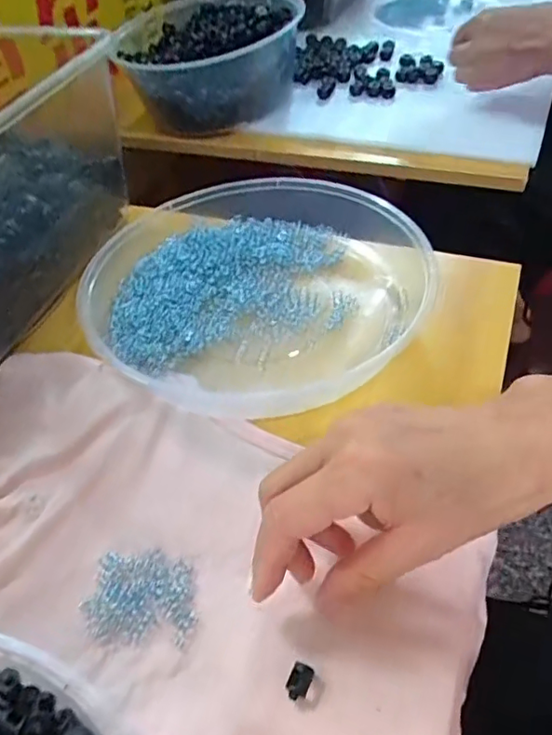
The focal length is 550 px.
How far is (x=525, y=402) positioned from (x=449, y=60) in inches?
22.23

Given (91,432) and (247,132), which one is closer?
(91,432)

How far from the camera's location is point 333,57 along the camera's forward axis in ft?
2.391

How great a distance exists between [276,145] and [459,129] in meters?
0.207

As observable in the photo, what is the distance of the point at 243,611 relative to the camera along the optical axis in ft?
0.854

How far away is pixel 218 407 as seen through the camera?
337mm

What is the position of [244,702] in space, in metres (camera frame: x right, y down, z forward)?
(-0.014, 0.147, 0.236)

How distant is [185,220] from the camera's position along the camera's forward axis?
485 millimetres

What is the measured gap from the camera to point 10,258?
0.355 metres

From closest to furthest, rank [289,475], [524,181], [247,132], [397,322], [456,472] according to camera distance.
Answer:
[456,472] < [289,475] < [397,322] < [524,181] < [247,132]

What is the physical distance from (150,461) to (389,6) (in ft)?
2.838

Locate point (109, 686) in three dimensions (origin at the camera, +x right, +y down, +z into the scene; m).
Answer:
(-0.076, 0.145, 0.245)

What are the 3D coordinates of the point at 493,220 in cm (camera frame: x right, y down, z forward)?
(25.0, -16.8, 63.6)

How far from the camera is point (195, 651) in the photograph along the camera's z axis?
252 mm

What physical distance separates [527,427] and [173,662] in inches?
7.46

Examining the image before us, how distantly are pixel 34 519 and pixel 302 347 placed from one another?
0.625ft

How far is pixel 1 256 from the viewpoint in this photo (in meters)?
0.348

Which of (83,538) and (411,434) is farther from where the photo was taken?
(83,538)

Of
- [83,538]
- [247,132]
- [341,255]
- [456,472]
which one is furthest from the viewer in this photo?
[247,132]

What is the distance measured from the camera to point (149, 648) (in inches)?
10.01

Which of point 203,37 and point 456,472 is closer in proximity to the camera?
point 456,472

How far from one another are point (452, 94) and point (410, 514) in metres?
0.576

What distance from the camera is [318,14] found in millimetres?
837
